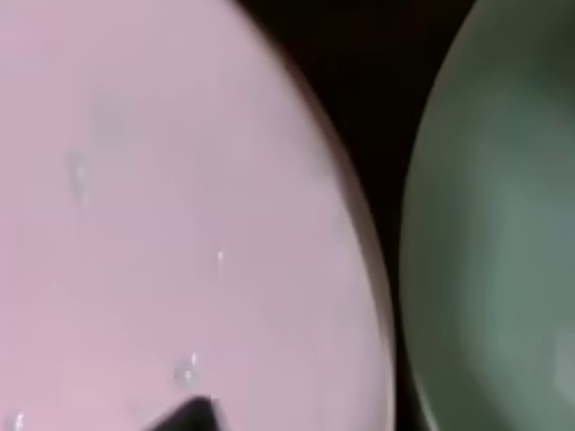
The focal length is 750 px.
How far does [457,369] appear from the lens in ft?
0.517

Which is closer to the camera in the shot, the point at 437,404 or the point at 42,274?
the point at 437,404

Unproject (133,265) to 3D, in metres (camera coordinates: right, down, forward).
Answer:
(-0.035, 0.011, 0.186)

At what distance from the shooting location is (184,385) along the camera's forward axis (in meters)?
0.187

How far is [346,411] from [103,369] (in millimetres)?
66

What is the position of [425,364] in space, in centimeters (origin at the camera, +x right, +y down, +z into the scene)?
(2.9, 3.1, 15.5)

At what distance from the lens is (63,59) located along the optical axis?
7.05 inches

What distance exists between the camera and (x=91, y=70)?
0.176 m

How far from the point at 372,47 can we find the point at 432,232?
0.046 m

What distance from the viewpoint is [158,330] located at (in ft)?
0.613

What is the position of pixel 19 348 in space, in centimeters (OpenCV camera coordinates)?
(-6.6, 3.3, 20.6)

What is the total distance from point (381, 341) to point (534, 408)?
0.039 meters

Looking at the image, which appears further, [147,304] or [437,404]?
[147,304]

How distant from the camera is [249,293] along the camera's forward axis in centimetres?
17.2

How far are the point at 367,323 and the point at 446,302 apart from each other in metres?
0.017

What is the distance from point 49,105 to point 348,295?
0.084 metres

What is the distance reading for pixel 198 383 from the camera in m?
0.185

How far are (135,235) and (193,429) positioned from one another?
101 mm

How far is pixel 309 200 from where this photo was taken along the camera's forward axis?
0.511 feet

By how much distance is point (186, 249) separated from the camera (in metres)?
0.178
